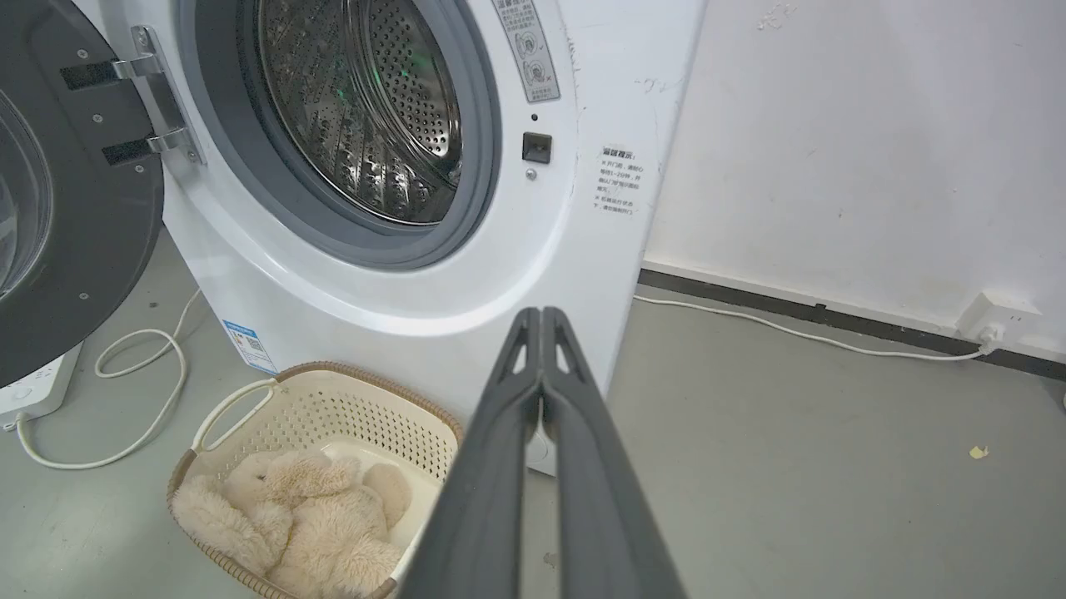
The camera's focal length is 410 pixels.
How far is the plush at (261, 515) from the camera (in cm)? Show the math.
Actual size ≈ 21.9 cm
Opposite edges: (173, 499), (386, 539)
Size in pixels = √((386 − 173)² + (539 − 499)²) = 217 px
Distance = focal length × actual size ÷ size in pixels = 410 × 21.9 ÷ 217 = 41.4 cm
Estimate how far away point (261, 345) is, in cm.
64.1
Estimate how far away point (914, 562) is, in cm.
51.9
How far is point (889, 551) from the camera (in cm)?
53.0
